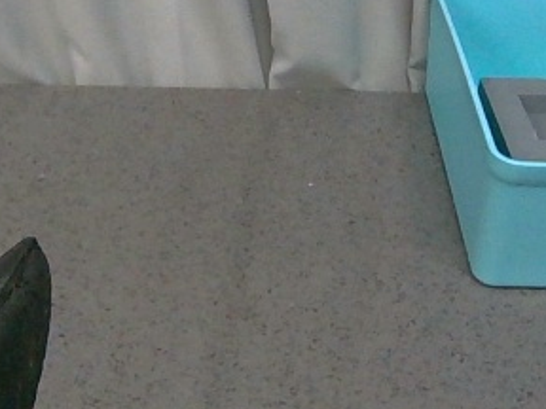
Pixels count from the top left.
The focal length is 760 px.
Is the point at (65, 203) farther from the camera than the point at (59, 53), or is it the other way around?
A. the point at (59, 53)
B. the point at (65, 203)
A. the point at (59, 53)
Estimate how far the point at (292, 284) lies from the point at (65, 203) in the physical scene.
A. 16.8 centimeters
B. 6.2 centimeters
C. 27.5 centimeters
D. 10.2 centimeters
A. 16.8 centimeters
I want to know how far the point at (317, 105) is from the camera.
A. 60.9 centimeters
B. 37.0 centimeters
A. 60.9 centimeters
What's the z-distance of the point at (103, 50) from the camera?
A. 61.0 centimeters
B. 43.5 centimeters
A. 61.0 centimeters
How far does the point at (292, 355) lie from the point of view of this shot?
A. 77.7 centimeters
B. 42.3 centimeters
C. 143.0 centimeters
D. 263.0 centimeters
B. 42.3 centimeters
Between the point at (59, 53) and the point at (110, 247), how far is it?
A. 21.2 centimeters
B. 11.3 centimeters
A. 21.2 centimeters
Give me the depth of the point at (292, 284).
A. 158.0 centimeters
B. 85.4 centimeters
C. 46.1 centimeters
C. 46.1 centimeters
Find the distance between the point at (110, 247) and the camera.
A. 217.9 centimeters
B. 102.6 centimeters
C. 48.3 centimeters
D. 462.6 centimeters
C. 48.3 centimeters
